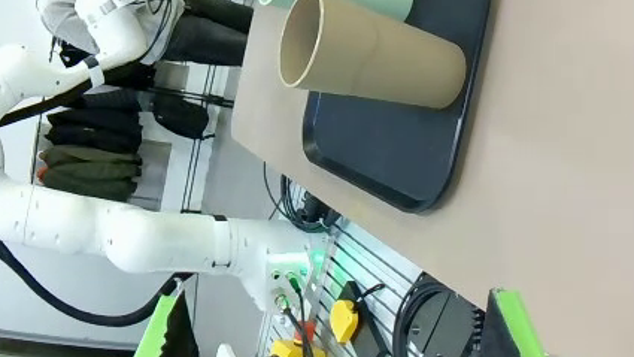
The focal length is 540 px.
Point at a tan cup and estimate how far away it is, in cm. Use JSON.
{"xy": [340, 48], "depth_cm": 42.2}
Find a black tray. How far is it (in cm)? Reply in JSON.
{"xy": [390, 148], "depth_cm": 59.0}
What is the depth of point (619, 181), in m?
0.331
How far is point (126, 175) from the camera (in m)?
4.023
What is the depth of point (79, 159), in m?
3.846
